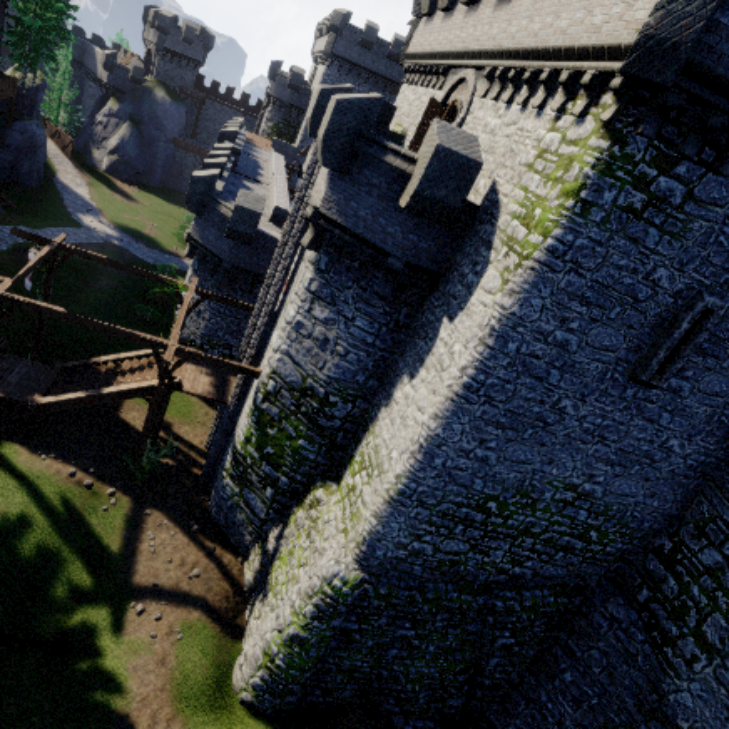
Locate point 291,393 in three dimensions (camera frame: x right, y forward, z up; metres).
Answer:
(-2.68, 18.86, -1.05)

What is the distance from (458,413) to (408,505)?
316cm

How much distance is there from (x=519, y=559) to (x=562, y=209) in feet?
34.0

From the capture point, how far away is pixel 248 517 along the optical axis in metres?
21.0

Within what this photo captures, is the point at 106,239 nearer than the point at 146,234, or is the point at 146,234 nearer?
the point at 106,239

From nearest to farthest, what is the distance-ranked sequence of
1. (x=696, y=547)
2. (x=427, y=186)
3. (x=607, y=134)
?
(x=607, y=134)
(x=427, y=186)
(x=696, y=547)

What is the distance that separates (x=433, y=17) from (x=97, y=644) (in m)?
28.0

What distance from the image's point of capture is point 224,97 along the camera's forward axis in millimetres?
67059

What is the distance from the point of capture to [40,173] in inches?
1822

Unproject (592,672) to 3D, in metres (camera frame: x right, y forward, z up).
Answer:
(6.71, 16.89, -9.26)

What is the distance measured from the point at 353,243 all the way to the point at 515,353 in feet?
19.8

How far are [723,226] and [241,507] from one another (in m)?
17.6

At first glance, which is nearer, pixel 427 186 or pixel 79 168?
pixel 427 186

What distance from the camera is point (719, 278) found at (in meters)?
12.8

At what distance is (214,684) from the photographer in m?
16.6

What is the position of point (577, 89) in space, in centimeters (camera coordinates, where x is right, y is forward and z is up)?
(461, 1248, 607)

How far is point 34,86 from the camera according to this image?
46076 millimetres

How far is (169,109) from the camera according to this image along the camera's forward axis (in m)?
60.3

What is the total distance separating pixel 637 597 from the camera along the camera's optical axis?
1691 cm

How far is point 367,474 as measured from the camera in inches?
659

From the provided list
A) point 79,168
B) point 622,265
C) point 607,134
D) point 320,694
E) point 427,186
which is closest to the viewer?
point 607,134

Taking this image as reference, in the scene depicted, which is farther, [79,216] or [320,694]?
[79,216]

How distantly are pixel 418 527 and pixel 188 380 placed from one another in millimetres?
12047
